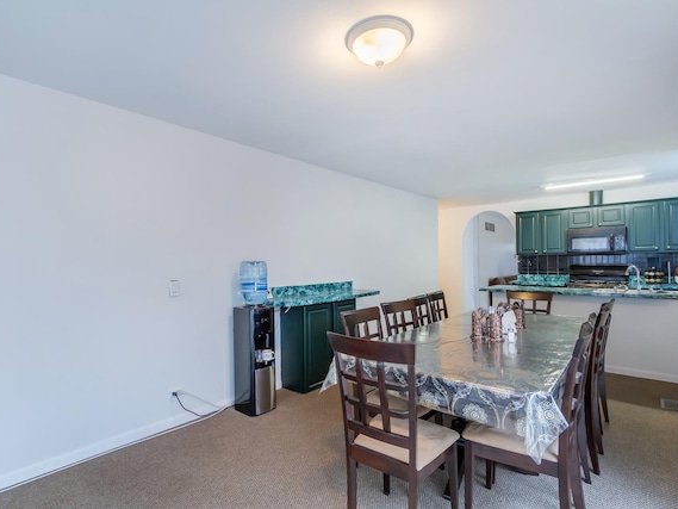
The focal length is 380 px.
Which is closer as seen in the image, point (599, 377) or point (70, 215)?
point (70, 215)

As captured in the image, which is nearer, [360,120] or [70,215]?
[70,215]

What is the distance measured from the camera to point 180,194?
317 centimetres

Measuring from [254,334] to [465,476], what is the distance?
1.97 meters

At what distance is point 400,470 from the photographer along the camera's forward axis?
5.65 ft

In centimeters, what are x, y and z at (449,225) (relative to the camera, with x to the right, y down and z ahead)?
(244, -63, 848)

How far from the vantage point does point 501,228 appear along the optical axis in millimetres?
9559

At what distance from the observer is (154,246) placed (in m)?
2.99

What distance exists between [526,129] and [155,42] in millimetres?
2958

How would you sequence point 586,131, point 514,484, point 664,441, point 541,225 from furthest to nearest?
point 541,225
point 586,131
point 664,441
point 514,484

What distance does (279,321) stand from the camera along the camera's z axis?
12.9 feet

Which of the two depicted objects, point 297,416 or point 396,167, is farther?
point 396,167

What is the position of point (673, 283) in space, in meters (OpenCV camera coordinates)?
(5.09, 0.43, 5.94)

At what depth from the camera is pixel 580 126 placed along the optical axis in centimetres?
334

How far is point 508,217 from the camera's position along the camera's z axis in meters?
7.77

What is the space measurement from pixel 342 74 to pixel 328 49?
293mm

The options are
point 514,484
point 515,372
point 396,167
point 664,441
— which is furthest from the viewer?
point 396,167

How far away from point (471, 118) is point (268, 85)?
5.42ft

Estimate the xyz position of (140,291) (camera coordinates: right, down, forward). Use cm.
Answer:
(-154, 29, 289)

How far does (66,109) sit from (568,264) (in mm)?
7460

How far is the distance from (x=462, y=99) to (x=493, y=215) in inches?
275

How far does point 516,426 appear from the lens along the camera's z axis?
64.5 inches

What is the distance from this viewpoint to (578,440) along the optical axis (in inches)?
85.2
